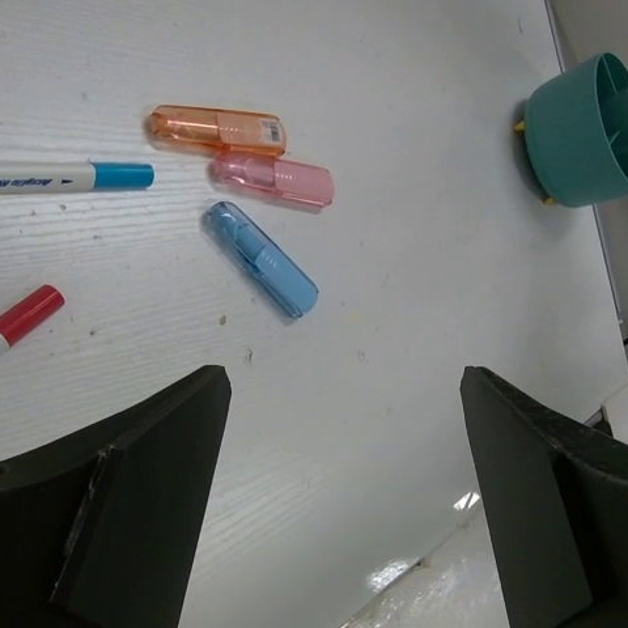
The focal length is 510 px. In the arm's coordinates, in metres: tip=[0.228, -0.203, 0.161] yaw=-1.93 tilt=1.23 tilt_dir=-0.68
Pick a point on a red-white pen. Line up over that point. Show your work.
Red-white pen: pixel (0, 334)
Going straight down, the gripper lands at: (153, 404)
Error right in the picture ≈ -0.070 m
Error up in the picture ≈ 0.026 m
Picture right, in the arm's axes = (cos(yaw), sin(yaw)) = (cos(-1.93), sin(-1.93)) = (-0.352, -0.936)
Picture up, in the arm's axes = (-sin(yaw), cos(yaw)) = (0.936, -0.352)
Move = error right · picture right + error up · picture up = -0.070 · (-0.352, -0.936) + 0.026 · (0.936, -0.352) = (0.049, 0.056) m
Goal = tip + move = (0.228, -0.203) + (0.049, 0.056) = (0.277, -0.147) m
Length of the move = √(0.049² + 0.056²) = 0.074 m
Lined up already (within 0.02 m)? 0.074 ≥ 0.02, so no
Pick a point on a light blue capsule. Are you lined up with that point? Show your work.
Light blue capsule: pixel (258, 257)
Going straight down, the gripper lands at: (153, 404)
Error right in the picture ≈ 0.050 m
Error up in the picture ≈ 0.088 m
Picture right, in the arm's axes = (cos(yaw), sin(yaw)) = (cos(-1.93), sin(-1.93)) = (-0.352, -0.936)
Picture up, in the arm's axes = (-sin(yaw), cos(yaw)) = (0.936, -0.352)
Move = error right · picture right + error up · picture up = 0.050 · (-0.352, -0.936) + 0.088 · (0.936, -0.352) = (0.065, -0.078) m
Goal = tip + move = (0.228, -0.203) + (0.065, -0.078) = (0.293, -0.281) m
Length of the move = √(0.065² + (-0.078)²) = 0.102 m
Lined up (within 0.02 m)? 0.102 ≥ 0.02, so no
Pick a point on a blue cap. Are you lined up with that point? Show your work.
Blue cap: pixel (124, 177)
Going straight down, the gripper lands at: (153, 404)
Error right in the picture ≈ -0.028 m
Error up in the picture ≈ 0.114 m
Picture right, in the arm's axes = (cos(yaw), sin(yaw)) = (cos(-1.93), sin(-1.93)) = (-0.352, -0.936)
Picture up, in the arm's axes = (-sin(yaw), cos(yaw)) = (0.936, -0.352)
Move = error right · picture right + error up · picture up = -0.028 · (-0.352, -0.936) + 0.114 · (0.936, -0.352) = (0.117, -0.014) m
Goal = tip + move = (0.228, -0.203) + (0.117, -0.014) = (0.345, -0.217) m
Length of the move = √(0.117² + (-0.014)²) = 0.118 m
Lined up (within 0.02 m)? 0.118 ≥ 0.02, so no
